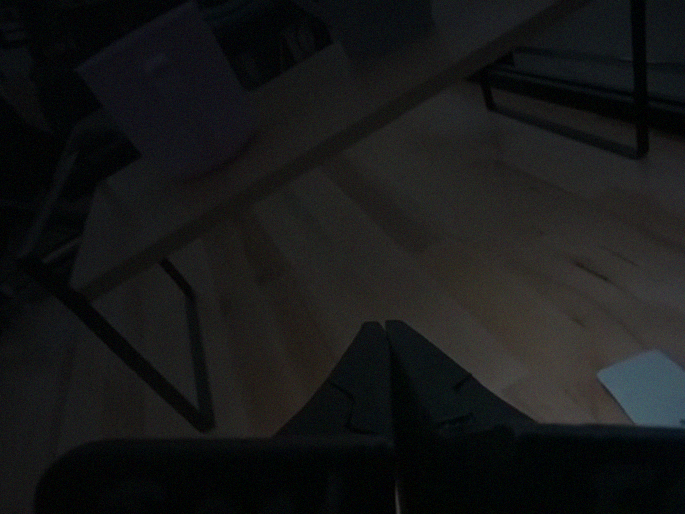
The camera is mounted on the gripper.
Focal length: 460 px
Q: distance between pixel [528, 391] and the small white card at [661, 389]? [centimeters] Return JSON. {"estimate_cm": 6.4}
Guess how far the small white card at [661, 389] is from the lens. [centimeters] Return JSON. {"estimate_cm": 23.8}
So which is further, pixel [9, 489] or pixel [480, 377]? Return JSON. {"estimate": "pixel [9, 489]"}
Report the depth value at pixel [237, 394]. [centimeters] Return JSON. {"estimate_cm": 36.1}
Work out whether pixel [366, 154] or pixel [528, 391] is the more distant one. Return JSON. {"estimate": "pixel [366, 154]"}
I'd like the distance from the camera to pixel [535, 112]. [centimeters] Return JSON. {"estimate_cm": 49.0}
